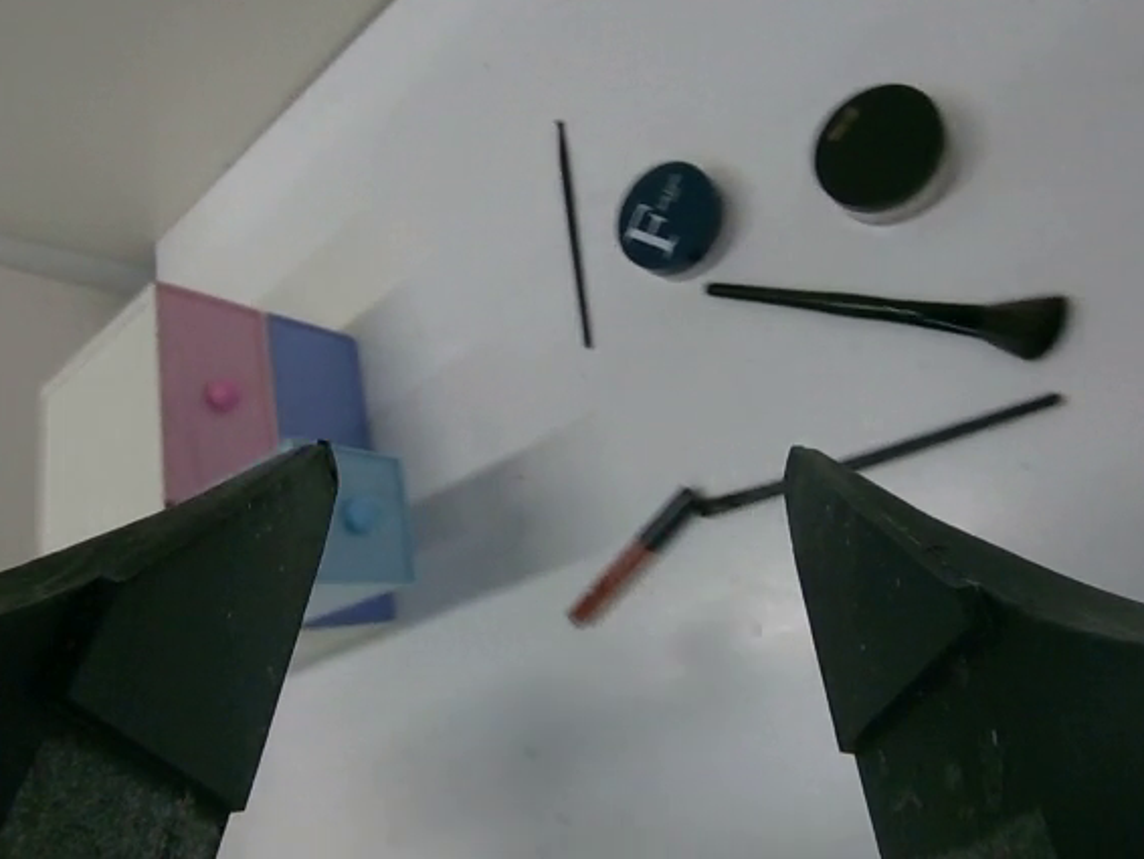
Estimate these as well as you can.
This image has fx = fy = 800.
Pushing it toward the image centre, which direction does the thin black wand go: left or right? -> left
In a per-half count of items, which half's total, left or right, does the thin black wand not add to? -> left
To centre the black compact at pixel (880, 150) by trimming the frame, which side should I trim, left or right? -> left
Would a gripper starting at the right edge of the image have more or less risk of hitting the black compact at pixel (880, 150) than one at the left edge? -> more
